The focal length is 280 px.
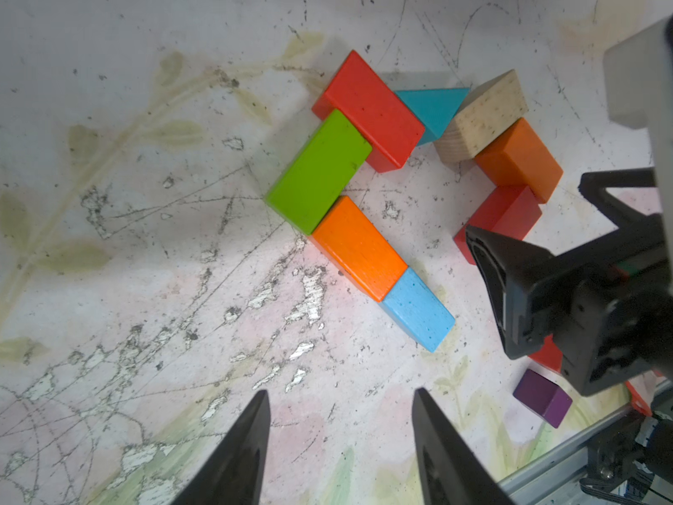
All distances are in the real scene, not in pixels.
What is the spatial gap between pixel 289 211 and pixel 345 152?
43 millimetres

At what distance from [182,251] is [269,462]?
145 mm

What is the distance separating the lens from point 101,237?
0.490 feet

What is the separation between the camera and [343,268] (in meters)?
0.17

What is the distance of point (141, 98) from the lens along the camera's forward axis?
0.15 meters

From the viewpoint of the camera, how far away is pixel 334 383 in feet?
0.68

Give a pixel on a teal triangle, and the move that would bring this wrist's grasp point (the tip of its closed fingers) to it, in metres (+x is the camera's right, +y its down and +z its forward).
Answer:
[433,107], offset (0.057, -0.131, 0.073)

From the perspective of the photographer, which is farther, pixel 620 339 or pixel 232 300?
pixel 232 300

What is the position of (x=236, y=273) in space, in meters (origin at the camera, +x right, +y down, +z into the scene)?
(-0.061, 0.012, 0.174)

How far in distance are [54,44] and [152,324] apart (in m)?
0.14

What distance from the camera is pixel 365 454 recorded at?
22.3 centimetres

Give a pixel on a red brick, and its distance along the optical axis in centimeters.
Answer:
(365,110), 15.5 centimeters

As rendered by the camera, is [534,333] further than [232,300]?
No

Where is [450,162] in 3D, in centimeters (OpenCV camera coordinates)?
(8.3, -6.2, 20.4)

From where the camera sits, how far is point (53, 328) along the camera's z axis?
0.485 ft

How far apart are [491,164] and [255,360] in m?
0.21

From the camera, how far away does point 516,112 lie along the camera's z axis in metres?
0.19

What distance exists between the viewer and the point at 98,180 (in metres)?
0.14

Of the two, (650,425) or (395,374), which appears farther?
(650,425)
